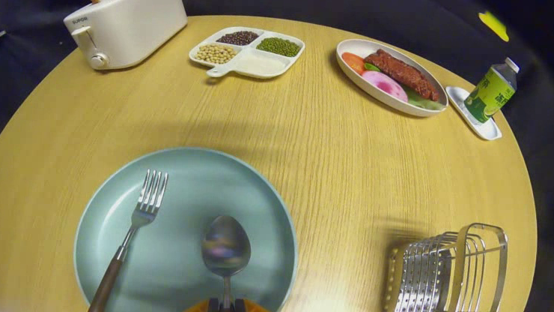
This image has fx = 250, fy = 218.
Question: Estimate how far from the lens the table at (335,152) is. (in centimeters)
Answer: About 27.7 centimeters.

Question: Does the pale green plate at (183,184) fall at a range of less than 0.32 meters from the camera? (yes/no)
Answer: Yes.

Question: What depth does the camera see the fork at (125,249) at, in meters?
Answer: About 0.177 meters.

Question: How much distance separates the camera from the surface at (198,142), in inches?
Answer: About 10.5 inches.

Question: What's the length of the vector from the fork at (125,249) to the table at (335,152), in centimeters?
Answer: About 24.9 centimeters.

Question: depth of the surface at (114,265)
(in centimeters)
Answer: About 16.1 centimeters.

